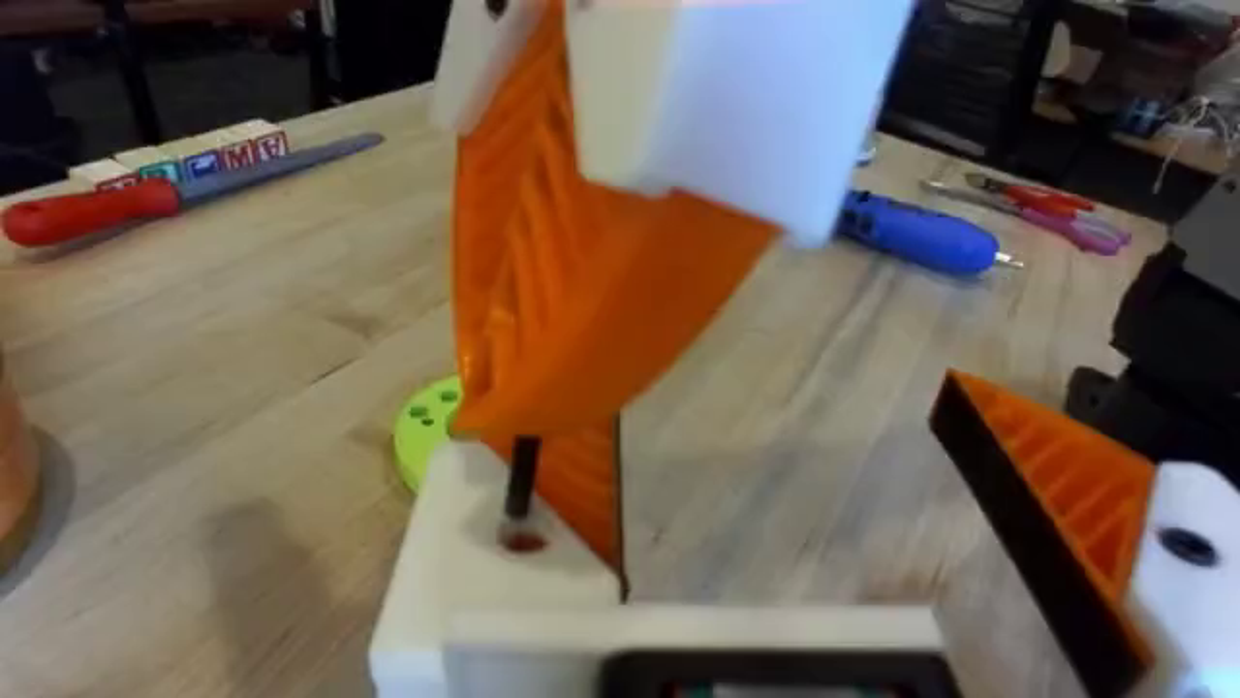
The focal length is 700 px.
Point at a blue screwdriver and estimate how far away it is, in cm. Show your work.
Position in the image: (921, 229)
Edge pixels: (923, 266), (939, 214)
Span in pixels = sqrt((939 - 923)^2 + (266 - 214)^2) = 54 px
Physical span: about 4.5 cm
Depth = focal length * physical span / span in pixels = 700 * 4.5 / 54 = 58.3 cm
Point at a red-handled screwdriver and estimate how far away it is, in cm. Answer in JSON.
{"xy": [97, 210], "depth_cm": 47.7}
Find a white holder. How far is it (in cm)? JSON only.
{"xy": [456, 580], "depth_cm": 11.8}
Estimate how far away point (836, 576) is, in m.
0.347
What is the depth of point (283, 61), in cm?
302.9
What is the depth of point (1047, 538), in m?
0.102
